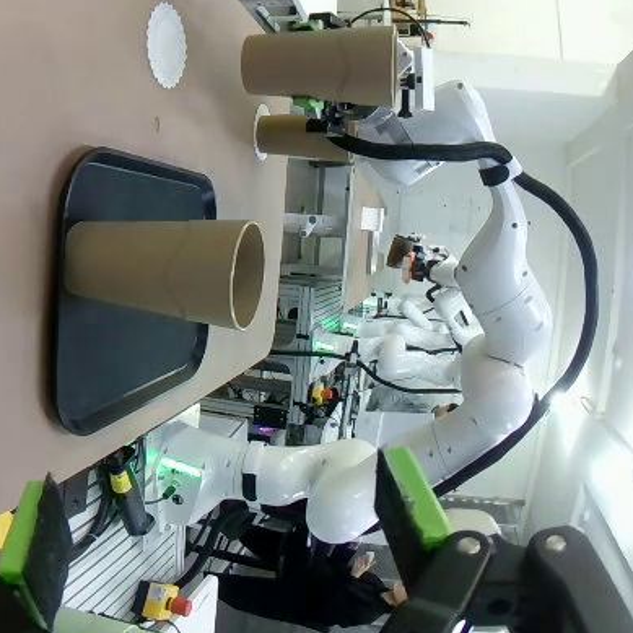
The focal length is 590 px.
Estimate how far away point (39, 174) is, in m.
0.45
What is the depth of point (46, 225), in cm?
46.6
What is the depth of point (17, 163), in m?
0.42
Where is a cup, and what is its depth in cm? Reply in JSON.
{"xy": [197, 270], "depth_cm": 42.7}
